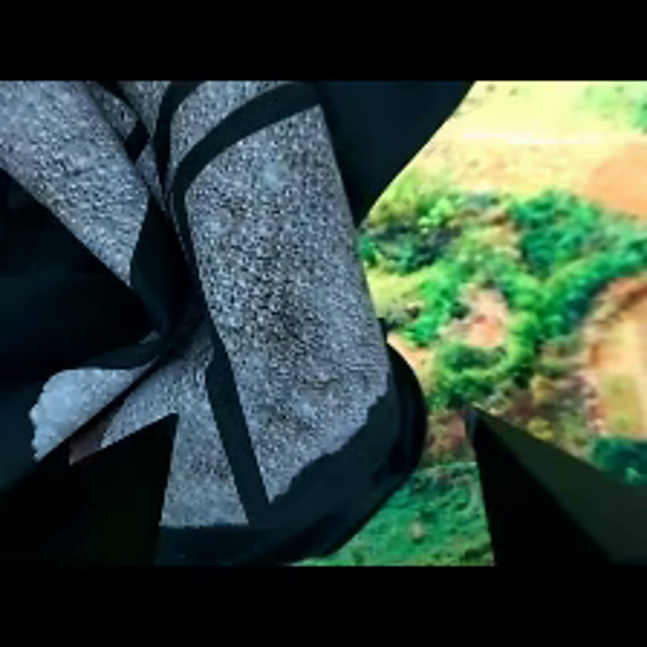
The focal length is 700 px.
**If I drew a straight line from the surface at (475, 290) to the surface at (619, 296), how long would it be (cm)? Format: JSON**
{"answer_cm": 5.0}

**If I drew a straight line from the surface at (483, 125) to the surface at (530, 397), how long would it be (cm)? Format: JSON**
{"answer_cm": 10.4}

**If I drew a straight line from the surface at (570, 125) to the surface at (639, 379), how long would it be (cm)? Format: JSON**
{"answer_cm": 9.4}

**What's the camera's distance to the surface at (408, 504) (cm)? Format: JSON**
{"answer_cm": 30.2}

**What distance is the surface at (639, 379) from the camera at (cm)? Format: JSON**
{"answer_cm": 25.2}

